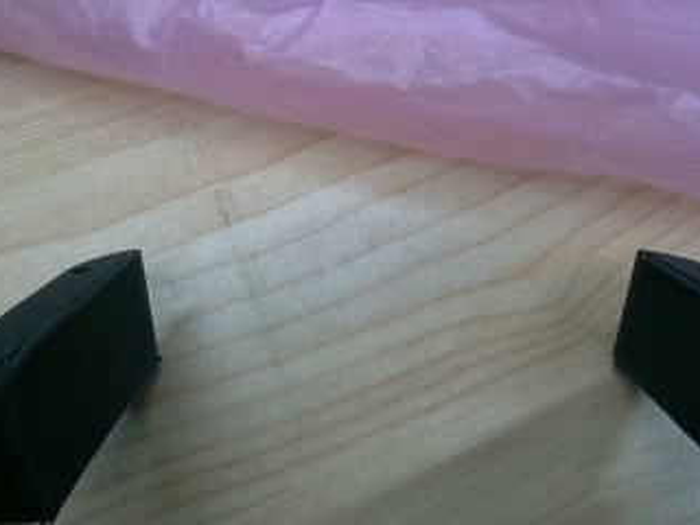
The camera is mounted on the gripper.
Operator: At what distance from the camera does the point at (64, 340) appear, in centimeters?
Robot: 6.2cm
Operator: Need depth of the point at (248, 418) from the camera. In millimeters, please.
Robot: 90mm
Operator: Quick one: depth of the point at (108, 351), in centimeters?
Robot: 7.1cm
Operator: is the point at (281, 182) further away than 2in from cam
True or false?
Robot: true
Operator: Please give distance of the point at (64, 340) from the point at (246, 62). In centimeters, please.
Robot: 6.9cm
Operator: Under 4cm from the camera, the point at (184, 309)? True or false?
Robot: false
